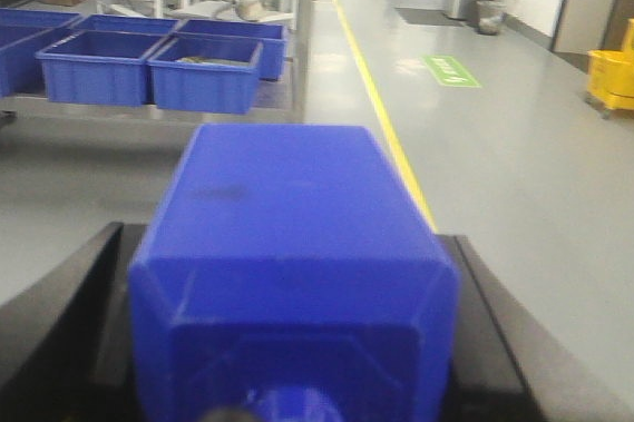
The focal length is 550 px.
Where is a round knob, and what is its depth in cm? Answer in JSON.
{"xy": [290, 412], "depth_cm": 6.8}
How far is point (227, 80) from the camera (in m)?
1.770
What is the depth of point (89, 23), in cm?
226.0
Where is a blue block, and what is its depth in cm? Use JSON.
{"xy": [284, 195], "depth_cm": 9.3}
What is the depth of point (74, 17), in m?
2.303
